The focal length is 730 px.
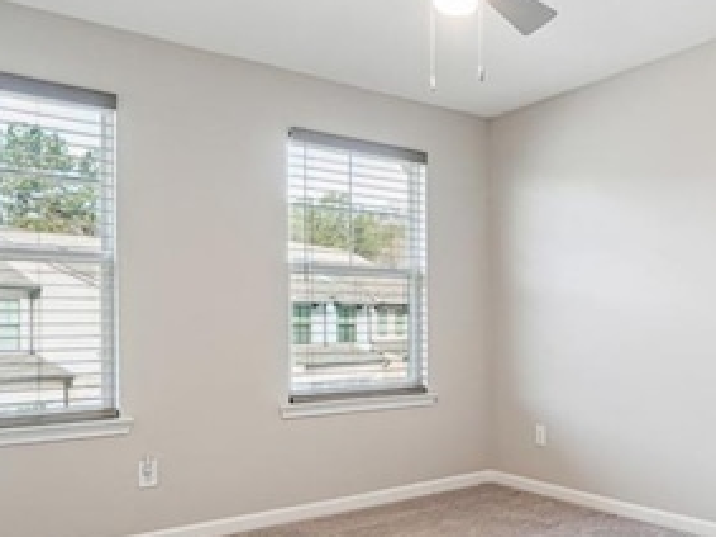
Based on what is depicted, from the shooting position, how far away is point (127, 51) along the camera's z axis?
12.5ft

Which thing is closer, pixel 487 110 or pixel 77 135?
pixel 77 135

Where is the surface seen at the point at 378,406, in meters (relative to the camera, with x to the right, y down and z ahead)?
(0.14, 0.82, 4.29)

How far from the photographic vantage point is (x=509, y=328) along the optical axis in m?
4.58

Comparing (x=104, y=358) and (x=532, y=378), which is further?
(x=532, y=378)

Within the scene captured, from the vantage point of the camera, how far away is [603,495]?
3817mm

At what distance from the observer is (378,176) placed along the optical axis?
4.48 m

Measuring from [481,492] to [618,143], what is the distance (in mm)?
2241

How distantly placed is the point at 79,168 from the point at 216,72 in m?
0.81

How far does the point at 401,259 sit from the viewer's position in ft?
14.8

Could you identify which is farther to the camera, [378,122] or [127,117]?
[378,122]

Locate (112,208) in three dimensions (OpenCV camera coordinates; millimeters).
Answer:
(-1072, -250, 3725)

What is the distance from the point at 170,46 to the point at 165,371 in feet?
5.10

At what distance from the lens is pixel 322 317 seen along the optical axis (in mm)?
4253

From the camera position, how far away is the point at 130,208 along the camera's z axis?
3733 mm

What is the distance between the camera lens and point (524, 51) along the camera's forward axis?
3693mm

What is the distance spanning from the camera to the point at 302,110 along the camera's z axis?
4.21 m

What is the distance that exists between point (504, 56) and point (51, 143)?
2.13 metres

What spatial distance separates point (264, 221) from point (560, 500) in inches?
90.1

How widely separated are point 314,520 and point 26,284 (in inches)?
69.7

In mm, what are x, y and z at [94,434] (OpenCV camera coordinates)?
(-1145, 770, 3582)
